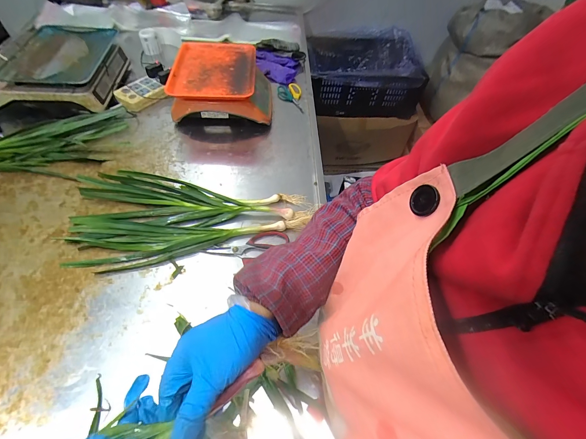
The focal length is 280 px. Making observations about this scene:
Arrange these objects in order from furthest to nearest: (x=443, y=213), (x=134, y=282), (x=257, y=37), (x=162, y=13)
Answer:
(x=257, y=37)
(x=162, y=13)
(x=134, y=282)
(x=443, y=213)

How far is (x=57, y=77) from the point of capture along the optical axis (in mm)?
731

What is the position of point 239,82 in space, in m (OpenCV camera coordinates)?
(-0.152, -0.388, 0.786)

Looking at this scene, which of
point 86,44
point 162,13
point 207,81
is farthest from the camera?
point 162,13

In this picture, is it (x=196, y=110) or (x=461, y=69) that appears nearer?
(x=196, y=110)

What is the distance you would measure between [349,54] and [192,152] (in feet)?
3.865

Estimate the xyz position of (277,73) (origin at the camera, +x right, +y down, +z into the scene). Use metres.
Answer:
(-0.056, -0.534, 1.012)

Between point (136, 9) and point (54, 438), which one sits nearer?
point (54, 438)

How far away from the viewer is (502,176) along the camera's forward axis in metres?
0.170

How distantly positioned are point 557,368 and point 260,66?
1108 mm

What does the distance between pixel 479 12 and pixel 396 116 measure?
51.7cm

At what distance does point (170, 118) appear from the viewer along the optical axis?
85.4cm

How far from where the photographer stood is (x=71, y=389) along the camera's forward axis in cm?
44.7

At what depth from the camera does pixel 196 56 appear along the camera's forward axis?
33.53 inches

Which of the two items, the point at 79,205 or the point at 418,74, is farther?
the point at 418,74

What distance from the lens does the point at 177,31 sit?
1.101 metres

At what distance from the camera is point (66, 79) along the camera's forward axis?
73.7 centimetres

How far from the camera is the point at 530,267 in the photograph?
0.398 feet

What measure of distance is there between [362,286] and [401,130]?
63.39 inches

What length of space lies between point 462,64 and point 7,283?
175.5 centimetres

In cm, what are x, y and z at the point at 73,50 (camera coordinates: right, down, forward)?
(-69.0, -53.3, 87.2)

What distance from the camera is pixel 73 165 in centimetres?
71.9

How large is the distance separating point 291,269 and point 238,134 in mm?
699
